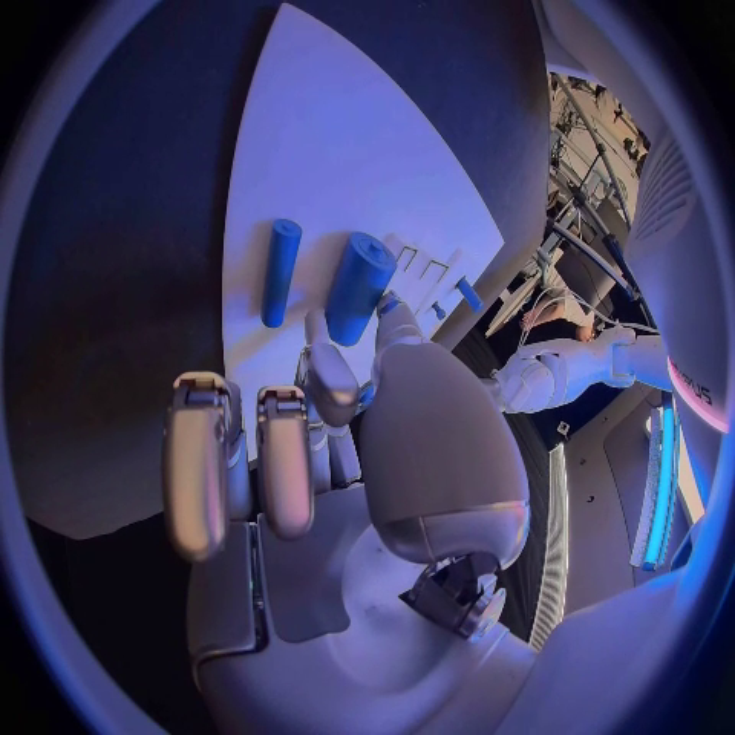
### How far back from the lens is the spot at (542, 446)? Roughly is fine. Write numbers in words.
eighty-four inches

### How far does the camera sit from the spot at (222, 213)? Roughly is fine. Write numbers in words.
three inches

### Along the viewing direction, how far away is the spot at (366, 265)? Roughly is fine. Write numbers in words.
four inches

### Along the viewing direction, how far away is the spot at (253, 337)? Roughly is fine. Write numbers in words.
five inches

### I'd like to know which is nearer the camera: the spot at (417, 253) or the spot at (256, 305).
the spot at (256, 305)

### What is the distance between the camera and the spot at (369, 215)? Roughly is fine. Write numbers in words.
five inches

